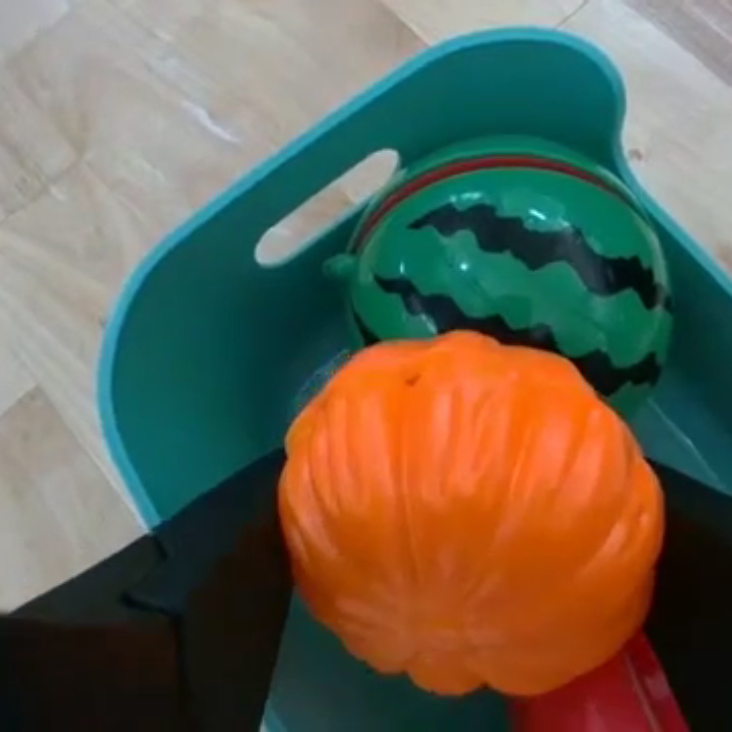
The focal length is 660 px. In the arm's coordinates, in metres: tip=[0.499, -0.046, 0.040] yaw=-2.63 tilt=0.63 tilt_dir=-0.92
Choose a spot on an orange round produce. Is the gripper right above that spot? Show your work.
Orange round produce: pixel (472, 519)
Going straight down, the gripper lands at: (464, 487)
Offset right in the image: about 0.001 m
Offset up in the image: about -0.006 m
Image right, in the arm's axes = (cos(yaw), sin(yaw)) = (cos(-2.63), sin(-2.63)) = (-0.872, -0.490)
Image up, in the arm's axes = (-sin(yaw), cos(yaw)) = (0.490, -0.872)
Move = offset right * image right + offset up * image up = 0.001 * (-0.872, -0.490) + (-0.006) * (0.490, -0.872) = (-0.004, 0.005) m
Target = tip + move = (0.499, -0.046) + (-0.004, 0.005) = (0.495, -0.041) m
Distance to move = sqrt((-0.004)^2 + 0.005^2) = 0.006 m
Lined up (within 0.02 m)? 0.006 < 0.02, so yes
